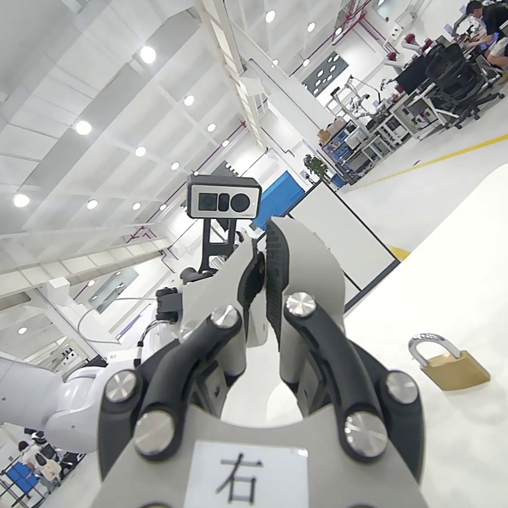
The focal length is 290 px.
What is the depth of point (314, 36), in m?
5.970
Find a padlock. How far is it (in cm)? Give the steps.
Location: (448, 364)
Edge pixels: (417, 335), (471, 387)
Size in pixels = √((471 − 417)² + (387 − 335)²) = 75 px
Real size ≈ 6.3 cm
Depth = focal length × real size / size in pixels = 290 × 6.3 / 75 = 24.4 cm
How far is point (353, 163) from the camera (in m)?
5.666
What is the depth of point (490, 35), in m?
3.507
